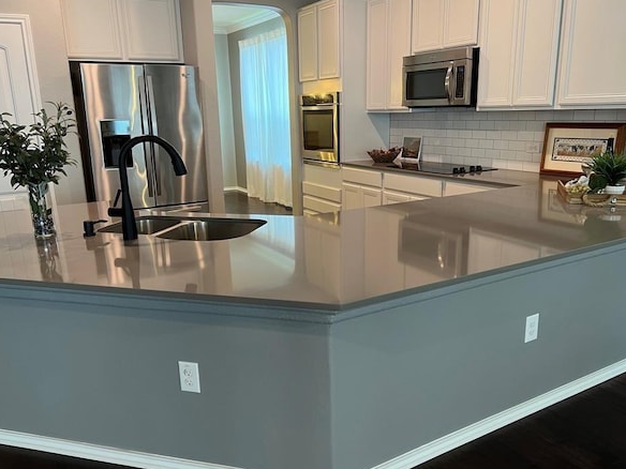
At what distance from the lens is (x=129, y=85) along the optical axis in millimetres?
4102

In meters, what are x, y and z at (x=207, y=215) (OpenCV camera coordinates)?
(-0.58, -0.10, 2.72)

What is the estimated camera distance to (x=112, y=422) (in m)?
1.90

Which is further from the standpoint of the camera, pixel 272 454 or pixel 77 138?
pixel 77 138

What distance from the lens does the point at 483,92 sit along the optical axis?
13.0 ft

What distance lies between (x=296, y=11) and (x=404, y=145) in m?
1.95

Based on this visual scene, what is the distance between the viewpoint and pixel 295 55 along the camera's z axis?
562 cm

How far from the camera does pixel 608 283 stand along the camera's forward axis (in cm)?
227

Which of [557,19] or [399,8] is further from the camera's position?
[399,8]

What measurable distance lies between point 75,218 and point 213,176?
6.94 ft

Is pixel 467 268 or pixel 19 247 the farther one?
pixel 19 247

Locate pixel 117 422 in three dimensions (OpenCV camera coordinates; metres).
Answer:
(-0.74, 0.71, 1.89)

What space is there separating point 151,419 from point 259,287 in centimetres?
74

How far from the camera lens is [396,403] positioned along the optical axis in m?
1.79

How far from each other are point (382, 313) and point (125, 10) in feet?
12.9

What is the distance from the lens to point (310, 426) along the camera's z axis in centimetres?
168

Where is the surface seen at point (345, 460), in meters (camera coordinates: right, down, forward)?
(0.11, 0.79, 1.73)

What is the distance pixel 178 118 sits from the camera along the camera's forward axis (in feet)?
14.3

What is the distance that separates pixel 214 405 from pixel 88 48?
12.0 ft

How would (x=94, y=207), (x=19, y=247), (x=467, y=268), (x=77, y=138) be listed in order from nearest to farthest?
(x=467, y=268) → (x=19, y=247) → (x=94, y=207) → (x=77, y=138)

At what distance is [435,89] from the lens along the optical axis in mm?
4275

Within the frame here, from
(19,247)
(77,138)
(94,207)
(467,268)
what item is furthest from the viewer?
(77,138)

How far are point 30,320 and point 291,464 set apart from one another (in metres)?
1.09
